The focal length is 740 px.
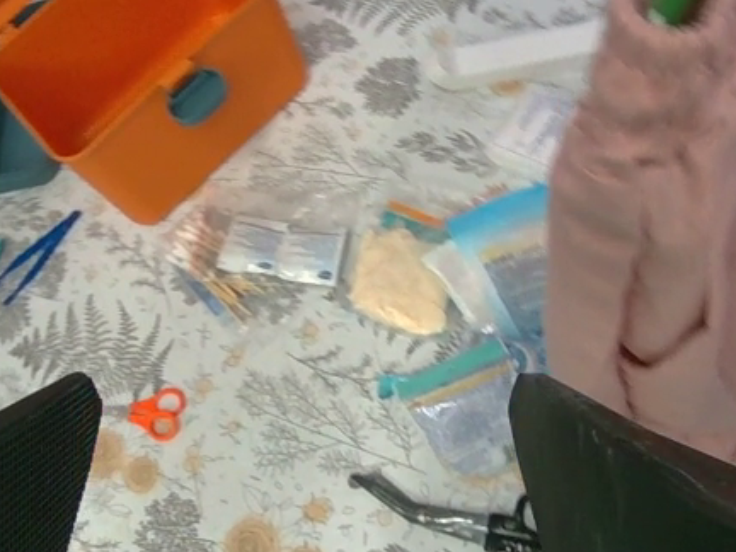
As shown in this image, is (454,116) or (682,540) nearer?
(682,540)

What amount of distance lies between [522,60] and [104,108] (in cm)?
38.7

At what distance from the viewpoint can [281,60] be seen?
1.988 feet

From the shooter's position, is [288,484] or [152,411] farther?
[152,411]

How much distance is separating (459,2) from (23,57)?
37.7 cm

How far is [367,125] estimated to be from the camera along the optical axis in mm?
627

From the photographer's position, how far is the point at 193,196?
63.8 centimetres

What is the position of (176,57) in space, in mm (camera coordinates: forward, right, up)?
(705, -187, 213)

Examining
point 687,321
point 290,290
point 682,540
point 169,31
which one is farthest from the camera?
point 169,31

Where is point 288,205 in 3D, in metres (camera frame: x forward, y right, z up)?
(0.614, -0.067, 0.059)

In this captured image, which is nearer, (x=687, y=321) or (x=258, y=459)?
(x=687, y=321)

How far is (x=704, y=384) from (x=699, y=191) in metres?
0.098

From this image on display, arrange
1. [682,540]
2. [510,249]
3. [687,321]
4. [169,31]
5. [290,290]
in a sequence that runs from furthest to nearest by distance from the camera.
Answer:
[169,31], [290,290], [510,249], [687,321], [682,540]

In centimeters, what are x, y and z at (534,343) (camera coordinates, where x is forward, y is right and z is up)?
(50.6, 11.0, -4.5)

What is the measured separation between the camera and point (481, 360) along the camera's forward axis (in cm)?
49.0

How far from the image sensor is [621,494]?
96mm

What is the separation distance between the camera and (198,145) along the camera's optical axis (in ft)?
1.975

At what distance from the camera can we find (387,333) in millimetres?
553

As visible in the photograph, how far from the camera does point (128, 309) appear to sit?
0.609 metres

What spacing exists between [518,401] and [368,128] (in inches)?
19.85

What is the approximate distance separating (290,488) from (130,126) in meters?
0.289

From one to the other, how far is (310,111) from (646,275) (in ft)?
1.553

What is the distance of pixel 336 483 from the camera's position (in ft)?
1.702
